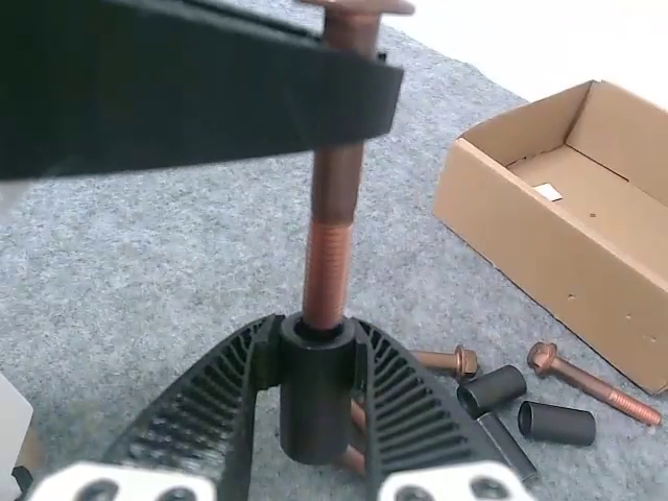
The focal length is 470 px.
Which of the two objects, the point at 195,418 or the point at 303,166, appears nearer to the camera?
the point at 195,418

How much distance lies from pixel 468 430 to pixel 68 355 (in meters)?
0.23

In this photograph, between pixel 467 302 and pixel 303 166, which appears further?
pixel 303 166

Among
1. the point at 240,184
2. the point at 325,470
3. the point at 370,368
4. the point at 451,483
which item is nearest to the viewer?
the point at 451,483

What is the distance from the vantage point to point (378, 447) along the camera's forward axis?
86mm

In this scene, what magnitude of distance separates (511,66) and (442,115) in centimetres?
11.4

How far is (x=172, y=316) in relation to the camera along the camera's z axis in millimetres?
274

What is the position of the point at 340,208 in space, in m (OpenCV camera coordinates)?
(0.003, -0.009, 0.111)

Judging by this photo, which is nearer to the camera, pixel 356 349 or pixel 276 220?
pixel 356 349

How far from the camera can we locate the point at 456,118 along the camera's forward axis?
17.83 inches

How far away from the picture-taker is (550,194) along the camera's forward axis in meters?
0.38

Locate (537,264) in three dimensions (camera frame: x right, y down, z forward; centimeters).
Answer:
(12.7, 1.2, 29.2)

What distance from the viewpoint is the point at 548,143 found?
421 millimetres

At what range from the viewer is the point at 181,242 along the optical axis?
312mm

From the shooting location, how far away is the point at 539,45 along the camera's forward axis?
1.539 ft

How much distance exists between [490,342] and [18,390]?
0.26 metres

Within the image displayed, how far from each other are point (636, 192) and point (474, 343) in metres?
0.23

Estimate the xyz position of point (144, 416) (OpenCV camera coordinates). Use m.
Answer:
(-0.034, 0.032, 0.089)

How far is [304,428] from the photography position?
127mm

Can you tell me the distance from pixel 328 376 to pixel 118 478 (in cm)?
5.7

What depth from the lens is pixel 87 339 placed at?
259 millimetres

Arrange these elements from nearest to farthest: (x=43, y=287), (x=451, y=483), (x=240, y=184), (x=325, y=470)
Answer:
(x=451, y=483), (x=325, y=470), (x=43, y=287), (x=240, y=184)

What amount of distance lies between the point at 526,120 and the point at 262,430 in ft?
0.98
